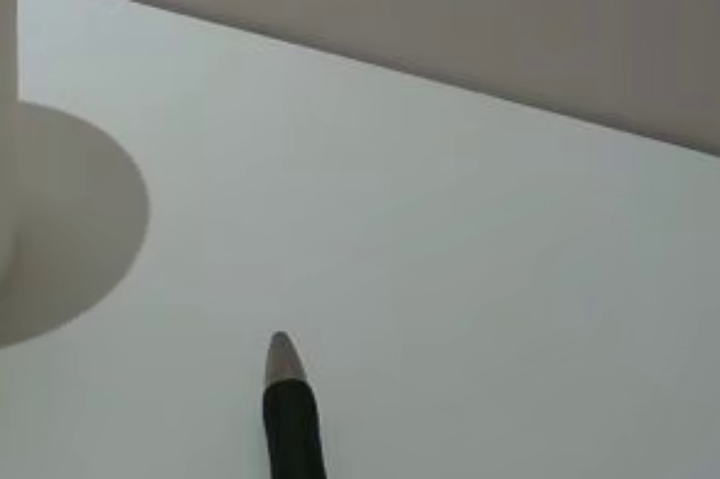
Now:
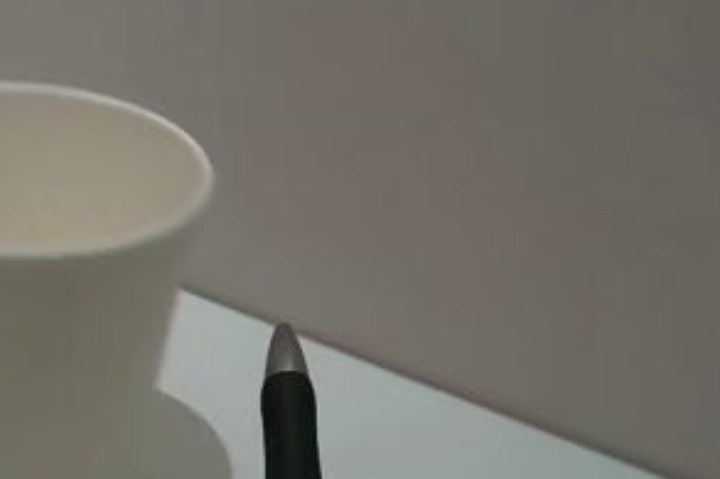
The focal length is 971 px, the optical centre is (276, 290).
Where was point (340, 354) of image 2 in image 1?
[266, 40]
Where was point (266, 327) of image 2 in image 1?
[175, 19]
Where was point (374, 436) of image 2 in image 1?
[318, 132]
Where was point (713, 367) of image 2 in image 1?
out of view
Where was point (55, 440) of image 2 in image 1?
out of view
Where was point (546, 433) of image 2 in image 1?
[523, 107]
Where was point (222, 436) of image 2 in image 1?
[132, 151]
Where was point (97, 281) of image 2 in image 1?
out of view
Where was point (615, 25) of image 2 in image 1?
out of view
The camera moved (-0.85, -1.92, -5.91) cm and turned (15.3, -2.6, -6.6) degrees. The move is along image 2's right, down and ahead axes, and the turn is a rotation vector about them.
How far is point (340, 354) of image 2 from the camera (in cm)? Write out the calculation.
Match in image 1: (266, 40)
Lens distortion: small
Corrected for the turn = (266, 40) rotated by (-15.3, 2.6, 6.6) degrees = (323, 307)
Shift in y = 307 - 354 = -47 px
Pixels from centre = 307 - 290 = 17 px
Depth = (focal length * move down - pixels from centre * move ahead) / shift = (971 * (-1.92) - 17 * (-5.91)) / (-47) = (-1864.32 - (-100.47)) / (-47) = -1763.85 / (-47) = 37.5 cm
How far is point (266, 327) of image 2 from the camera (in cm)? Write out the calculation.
Match in image 1: (175, 19)
Lens distortion: small
Corrected for the turn = (175, 19) rotated by (-15.3, 2.6, 6.6) degrees = (238, 278)
Shift in y = 278 - 327 = -49 px
Pixels from centre = 278 - 290 = -12 px
Depth = (focal length * move down - pixels from centre * move ahead) / shift = (971 * (-1.92) - (-12) * (-5.91)) / (-49) = (-1864.32 - 70.92) / (-49) = -1935.24 / (-49) = 39.5 cm
